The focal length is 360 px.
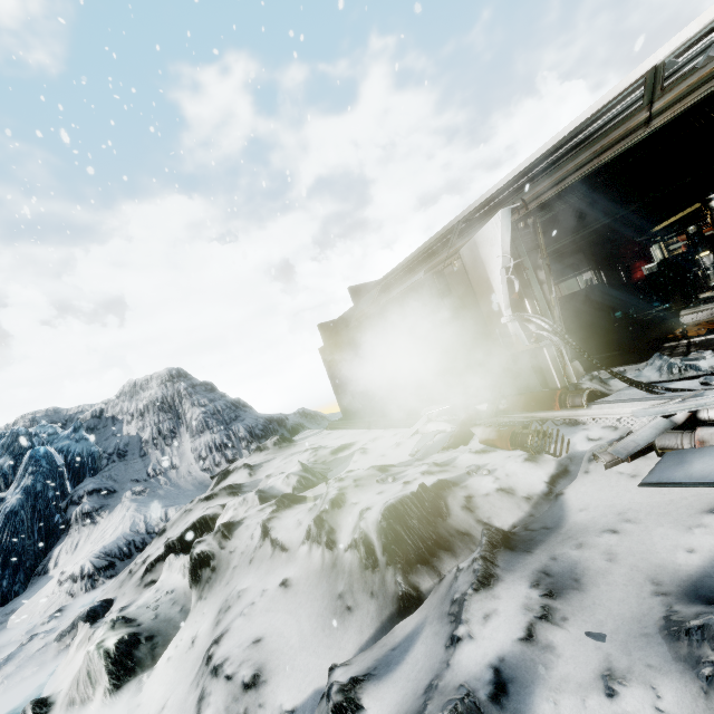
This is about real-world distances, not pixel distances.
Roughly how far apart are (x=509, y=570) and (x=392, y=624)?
1112 mm

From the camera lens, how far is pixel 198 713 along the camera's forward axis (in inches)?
114

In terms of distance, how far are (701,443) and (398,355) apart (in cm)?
635

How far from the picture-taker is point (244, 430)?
1416 cm

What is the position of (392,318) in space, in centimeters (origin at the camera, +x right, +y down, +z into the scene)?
(85, -93, 865)

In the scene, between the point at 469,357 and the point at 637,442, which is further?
the point at 469,357

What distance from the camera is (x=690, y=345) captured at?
7.29m

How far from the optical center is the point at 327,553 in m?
3.72

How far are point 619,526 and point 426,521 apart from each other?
153 centimetres

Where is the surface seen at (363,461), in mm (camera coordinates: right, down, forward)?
(122, 2075, 7102)

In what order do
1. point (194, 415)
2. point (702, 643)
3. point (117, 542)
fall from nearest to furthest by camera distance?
point (702, 643) < point (117, 542) < point (194, 415)

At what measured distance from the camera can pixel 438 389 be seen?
7.90m

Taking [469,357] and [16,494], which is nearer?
[469,357]

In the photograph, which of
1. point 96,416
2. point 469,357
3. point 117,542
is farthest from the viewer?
point 96,416

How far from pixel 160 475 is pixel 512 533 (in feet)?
42.4

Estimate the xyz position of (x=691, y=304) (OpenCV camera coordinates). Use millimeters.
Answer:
(9045, -1435, 9664)

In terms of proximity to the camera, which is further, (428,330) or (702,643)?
(428,330)

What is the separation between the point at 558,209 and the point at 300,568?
10837 mm

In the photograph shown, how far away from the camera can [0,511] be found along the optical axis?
1042 cm

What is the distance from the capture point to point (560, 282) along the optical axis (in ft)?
44.1

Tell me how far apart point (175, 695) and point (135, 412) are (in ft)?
46.2

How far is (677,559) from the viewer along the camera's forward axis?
2180 millimetres

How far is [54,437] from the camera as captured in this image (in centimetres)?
1396
